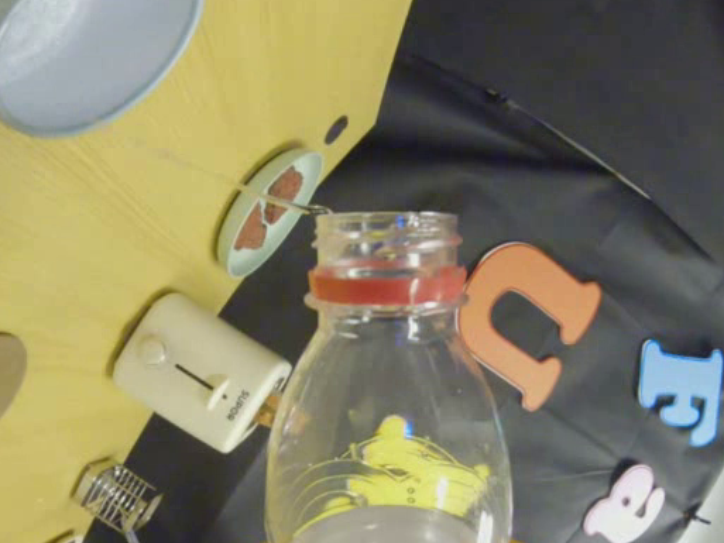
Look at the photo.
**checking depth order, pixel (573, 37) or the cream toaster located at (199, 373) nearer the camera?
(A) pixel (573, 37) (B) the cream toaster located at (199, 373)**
B

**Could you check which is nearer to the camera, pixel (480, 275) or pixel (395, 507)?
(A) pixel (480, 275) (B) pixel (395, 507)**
B

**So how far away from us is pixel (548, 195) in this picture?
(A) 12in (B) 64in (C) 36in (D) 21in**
C

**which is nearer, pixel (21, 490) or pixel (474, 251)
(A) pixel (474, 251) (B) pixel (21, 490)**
B

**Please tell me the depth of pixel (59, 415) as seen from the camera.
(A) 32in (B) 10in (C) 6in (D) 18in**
D

